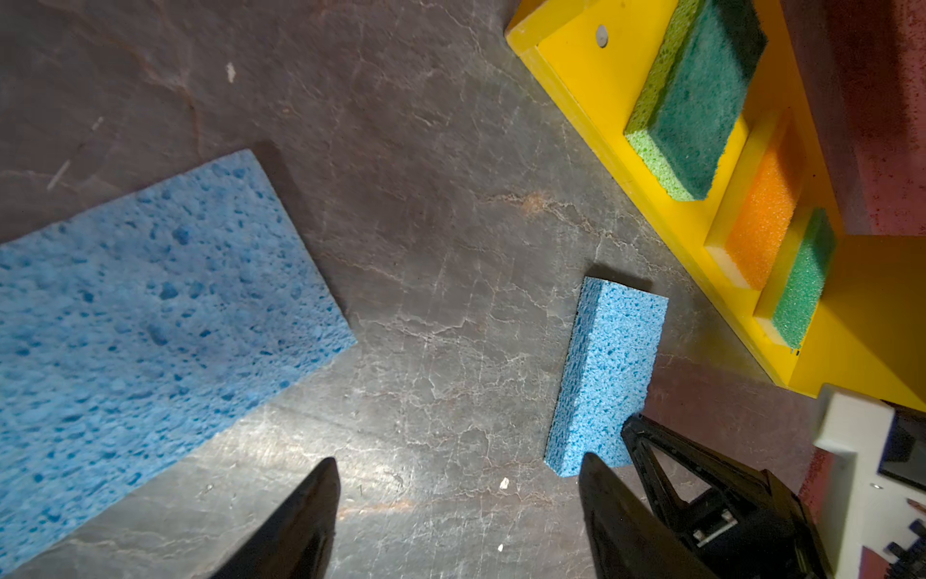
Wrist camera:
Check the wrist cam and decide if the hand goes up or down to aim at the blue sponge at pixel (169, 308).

Up.

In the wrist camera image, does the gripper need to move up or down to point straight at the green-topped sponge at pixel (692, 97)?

Up.

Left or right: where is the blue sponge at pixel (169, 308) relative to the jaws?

Left.

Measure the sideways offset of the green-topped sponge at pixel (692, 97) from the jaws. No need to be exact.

5 in right.

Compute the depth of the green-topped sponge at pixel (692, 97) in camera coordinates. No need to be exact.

7 in.

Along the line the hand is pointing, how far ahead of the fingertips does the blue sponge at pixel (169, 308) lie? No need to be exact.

1 in.

